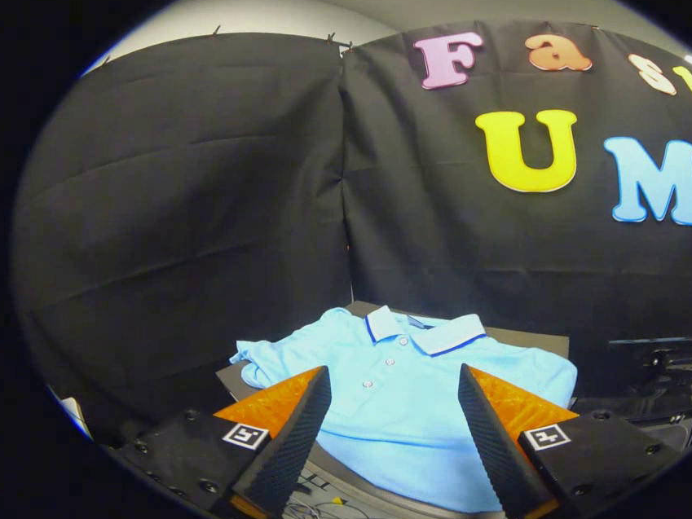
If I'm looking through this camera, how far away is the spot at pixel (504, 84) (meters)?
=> 0.581 m
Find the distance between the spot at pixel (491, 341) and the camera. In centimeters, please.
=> 27.1 cm
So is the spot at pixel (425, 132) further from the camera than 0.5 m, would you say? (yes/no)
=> Yes
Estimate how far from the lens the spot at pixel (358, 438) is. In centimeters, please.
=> 16.8 cm
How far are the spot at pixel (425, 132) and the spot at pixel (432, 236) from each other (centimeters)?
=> 41.0 cm
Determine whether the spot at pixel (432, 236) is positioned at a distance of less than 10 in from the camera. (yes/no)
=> No
